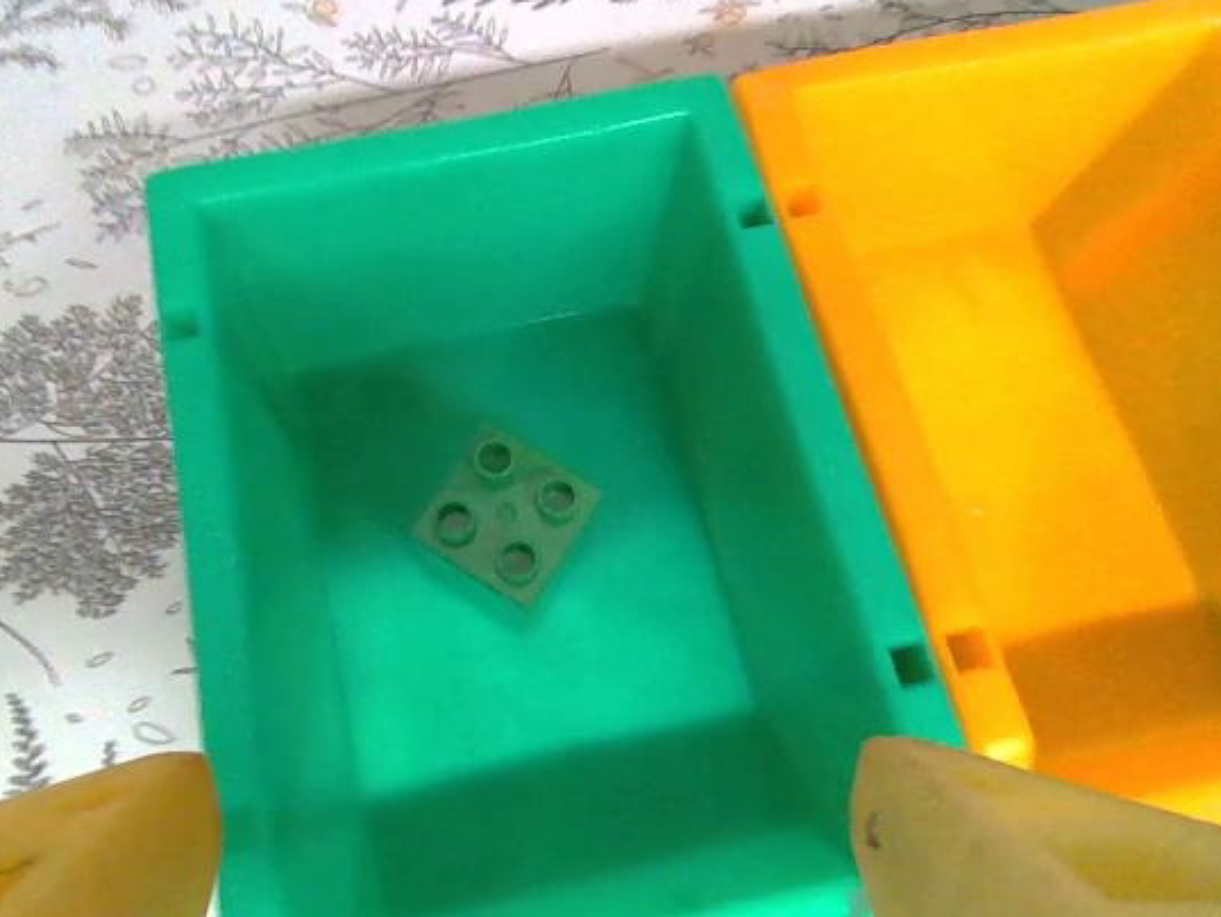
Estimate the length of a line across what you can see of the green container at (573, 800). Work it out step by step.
Real span ≈ 11.9 cm
Opposite edges: (193, 595), (884, 523)
Span in the image = sqrt((884 - 193)^2 + (595 - 523)^2) = 695 px
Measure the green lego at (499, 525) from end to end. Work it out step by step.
Real span ≈ 3.0 cm
Opposite edges: (469, 574), (544, 457)
Span in the image = sqrt((544 - 469)^2 + (574 - 457)^2) = 139 px
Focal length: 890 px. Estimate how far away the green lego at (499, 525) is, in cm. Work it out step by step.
Distance from the camera = focal length * real span / span in the image = 890 * 3.0 / 139 = 19.2 cm
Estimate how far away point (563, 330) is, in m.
0.246
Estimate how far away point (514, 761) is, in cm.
21.3
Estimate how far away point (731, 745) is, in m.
0.214
